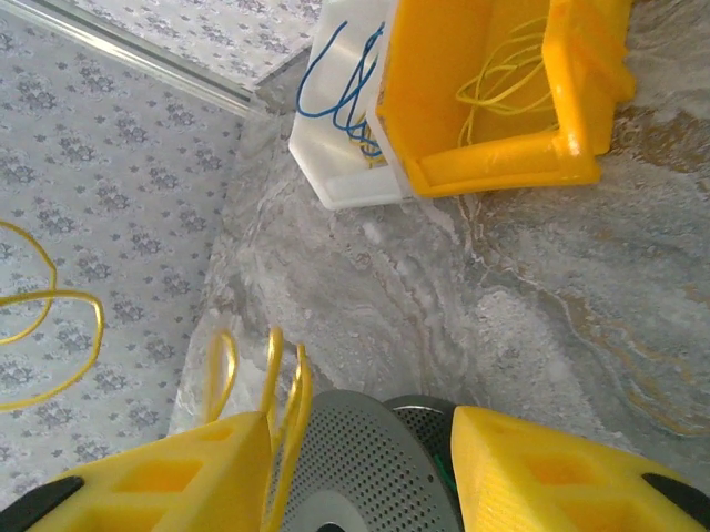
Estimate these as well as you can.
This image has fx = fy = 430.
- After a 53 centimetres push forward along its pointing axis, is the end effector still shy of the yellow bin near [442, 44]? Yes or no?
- No.
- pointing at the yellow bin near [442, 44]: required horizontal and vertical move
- Right by 5.8 centimetres, up by 8.3 centimetres.
